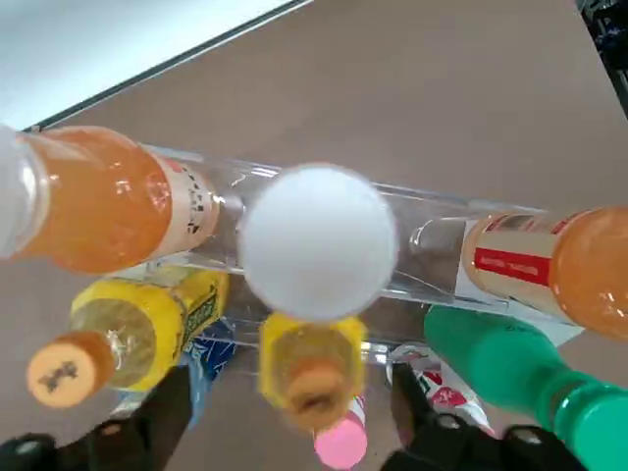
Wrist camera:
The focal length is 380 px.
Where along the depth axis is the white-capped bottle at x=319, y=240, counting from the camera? About 88mm.
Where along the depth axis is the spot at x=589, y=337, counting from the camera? About 491mm.
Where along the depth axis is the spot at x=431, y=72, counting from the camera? About 475mm.
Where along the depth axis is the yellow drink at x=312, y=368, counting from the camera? About 135mm.
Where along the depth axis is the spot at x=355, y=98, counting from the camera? About 473mm.
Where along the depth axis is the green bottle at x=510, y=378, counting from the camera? About 245mm.
